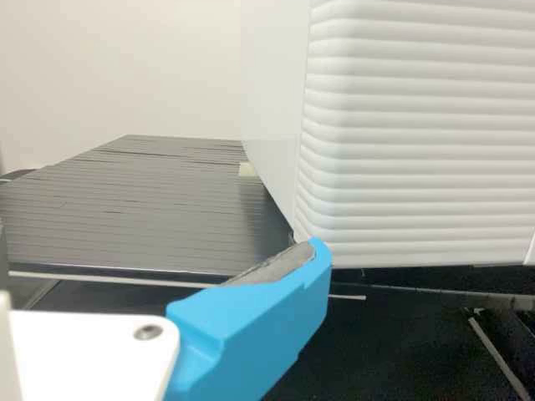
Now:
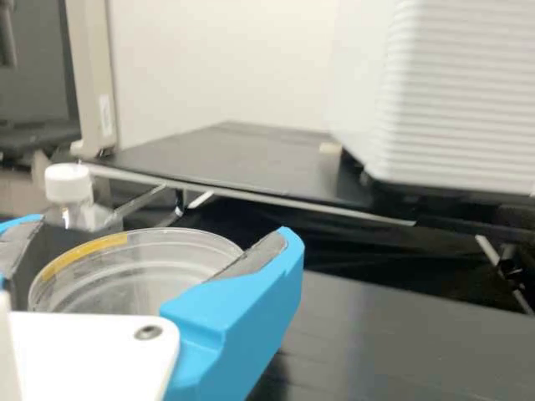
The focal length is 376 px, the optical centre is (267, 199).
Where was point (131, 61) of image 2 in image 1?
out of view
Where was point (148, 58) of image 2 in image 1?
[21, 64]
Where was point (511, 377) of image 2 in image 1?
out of view
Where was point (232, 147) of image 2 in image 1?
[122, 182]
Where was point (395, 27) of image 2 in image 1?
[320, 31]
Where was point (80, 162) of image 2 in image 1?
out of view
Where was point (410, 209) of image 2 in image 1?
[358, 274]
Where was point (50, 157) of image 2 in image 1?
out of view
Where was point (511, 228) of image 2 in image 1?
[488, 292]
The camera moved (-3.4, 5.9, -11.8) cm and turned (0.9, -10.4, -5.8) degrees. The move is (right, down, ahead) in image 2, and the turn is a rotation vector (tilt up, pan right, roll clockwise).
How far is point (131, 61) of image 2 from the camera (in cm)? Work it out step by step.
Match in image 1: out of view, so can't triangulate
Depth by eye ≈ 118.6 cm
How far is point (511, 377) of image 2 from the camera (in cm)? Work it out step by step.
Match in image 1: out of view, so can't triangulate
Depth by eye ≈ 16.4 cm
